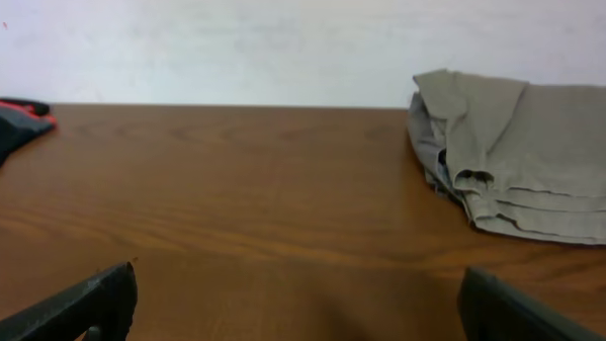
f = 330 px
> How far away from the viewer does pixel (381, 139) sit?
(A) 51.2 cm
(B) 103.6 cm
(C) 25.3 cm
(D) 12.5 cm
A
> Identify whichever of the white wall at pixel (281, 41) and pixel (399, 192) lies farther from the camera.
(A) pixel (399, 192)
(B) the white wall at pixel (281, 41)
B
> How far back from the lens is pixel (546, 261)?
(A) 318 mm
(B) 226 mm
A
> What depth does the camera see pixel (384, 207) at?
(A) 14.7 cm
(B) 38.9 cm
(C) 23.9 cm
B
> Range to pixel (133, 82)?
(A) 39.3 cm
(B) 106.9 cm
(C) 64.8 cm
C
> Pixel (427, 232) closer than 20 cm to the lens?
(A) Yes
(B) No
B
